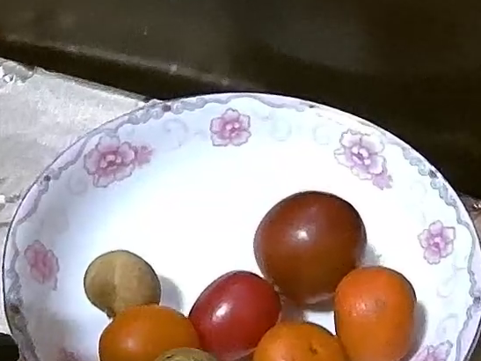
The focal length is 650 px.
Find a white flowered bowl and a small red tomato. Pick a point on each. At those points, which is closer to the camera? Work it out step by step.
White flowered bowl: at (177, 181), depth ≈ 28.9 cm
Small red tomato: at (240, 305), depth ≈ 21.9 cm
Depths: 21.9 < 28.9
Closer: small red tomato
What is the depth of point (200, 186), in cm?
28.8
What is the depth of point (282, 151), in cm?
29.2
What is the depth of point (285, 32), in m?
0.289
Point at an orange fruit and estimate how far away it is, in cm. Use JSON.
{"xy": [299, 360], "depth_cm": 20.3}
